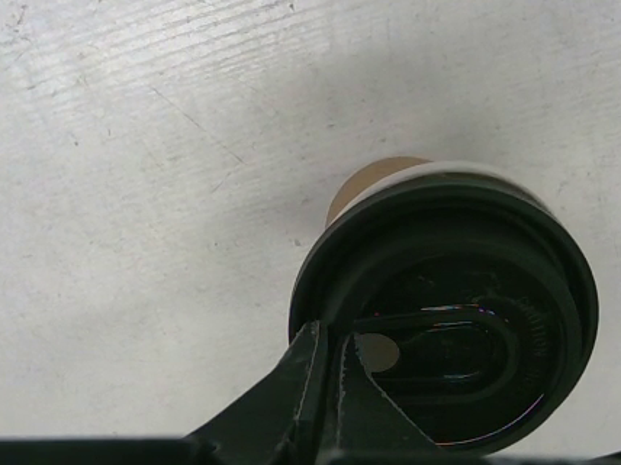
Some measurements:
Question: Length of the straight line joining the spot at (306,416) and the spot at (84,412)?
A: 24.0 cm
B: 48.3 cm
Answer: A: 24.0 cm

Question: What's the range from the camera to the spot at (380,338)?
A: 9.8 cm
B: 14.9 cm
Answer: B: 14.9 cm

Question: Looking at this photo, what's the depth of the spot at (193,283)?
A: 26.9 cm
B: 44.9 cm
C: 9.7 cm
D: 16.2 cm
Answer: A: 26.9 cm

Question: depth from camera for the spot at (84,412)
A: 59.0 cm
B: 28.7 cm
C: 14.0 cm
D: 6.8 cm
Answer: B: 28.7 cm

